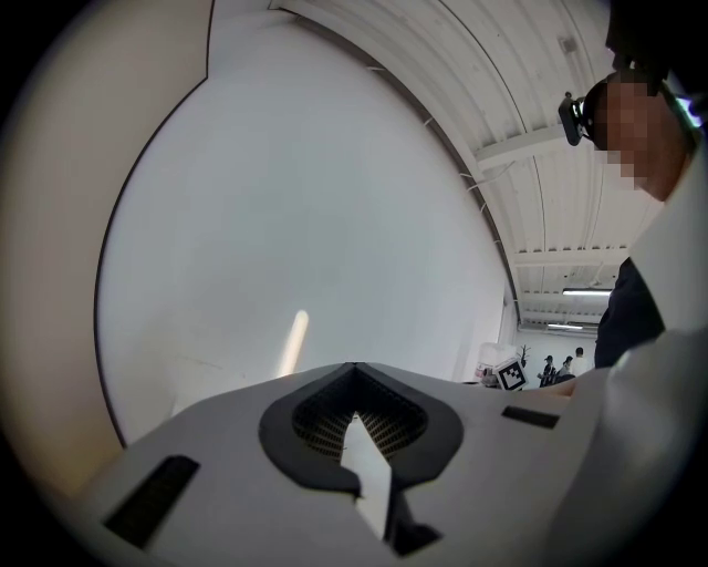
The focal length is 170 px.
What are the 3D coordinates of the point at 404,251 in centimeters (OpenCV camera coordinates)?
(23.9, -15.7, 79.0)

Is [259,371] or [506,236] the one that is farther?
[506,236]

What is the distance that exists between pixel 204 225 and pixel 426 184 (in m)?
1.16

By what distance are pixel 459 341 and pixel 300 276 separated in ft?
4.42

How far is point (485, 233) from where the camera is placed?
1691 millimetres

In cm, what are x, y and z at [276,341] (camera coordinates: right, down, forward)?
(-24.3, 17.6, 46.7)

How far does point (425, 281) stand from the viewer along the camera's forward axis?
2.926 feet

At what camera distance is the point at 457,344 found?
1.19 m

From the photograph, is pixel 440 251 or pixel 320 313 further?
pixel 440 251

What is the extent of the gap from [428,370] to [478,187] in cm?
176.7

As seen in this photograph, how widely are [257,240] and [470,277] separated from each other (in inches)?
62.76

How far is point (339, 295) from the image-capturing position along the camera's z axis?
0.59m

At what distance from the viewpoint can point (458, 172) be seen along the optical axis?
1308mm

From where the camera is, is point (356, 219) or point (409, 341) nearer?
point (356, 219)

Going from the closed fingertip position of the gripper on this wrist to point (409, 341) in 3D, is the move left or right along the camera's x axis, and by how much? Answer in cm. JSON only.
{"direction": "right", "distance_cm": 27.4}

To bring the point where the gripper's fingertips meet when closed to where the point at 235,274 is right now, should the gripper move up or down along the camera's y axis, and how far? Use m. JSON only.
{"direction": "up", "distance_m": 0.081}

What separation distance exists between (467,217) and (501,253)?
4.915ft

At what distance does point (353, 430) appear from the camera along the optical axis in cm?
52.5

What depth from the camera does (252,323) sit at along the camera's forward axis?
43.1 centimetres

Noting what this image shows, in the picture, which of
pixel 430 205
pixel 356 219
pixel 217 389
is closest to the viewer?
pixel 217 389

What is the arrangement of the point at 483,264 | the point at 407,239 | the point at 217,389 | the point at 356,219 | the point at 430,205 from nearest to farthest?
1. the point at 217,389
2. the point at 356,219
3. the point at 407,239
4. the point at 430,205
5. the point at 483,264

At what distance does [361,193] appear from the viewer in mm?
646

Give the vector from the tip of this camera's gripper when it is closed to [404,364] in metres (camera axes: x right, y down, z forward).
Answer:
(0.246, 0.369, 0.692)

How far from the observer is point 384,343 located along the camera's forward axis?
0.72 meters

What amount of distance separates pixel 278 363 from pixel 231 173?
0.60 meters

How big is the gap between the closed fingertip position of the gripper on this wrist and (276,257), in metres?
0.46

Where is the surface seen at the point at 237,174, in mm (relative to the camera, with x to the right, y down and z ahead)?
(-357, -332, 388)
